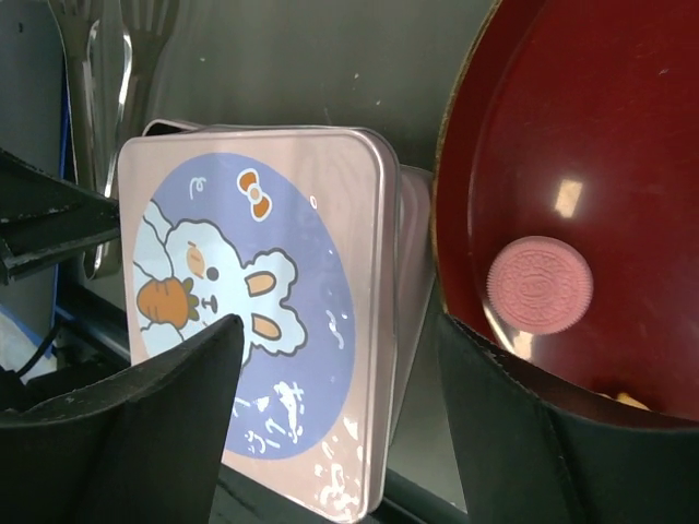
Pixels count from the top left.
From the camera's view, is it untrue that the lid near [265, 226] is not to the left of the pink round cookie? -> yes
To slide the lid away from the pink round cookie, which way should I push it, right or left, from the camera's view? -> left
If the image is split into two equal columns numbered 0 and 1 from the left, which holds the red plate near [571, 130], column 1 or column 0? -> column 1
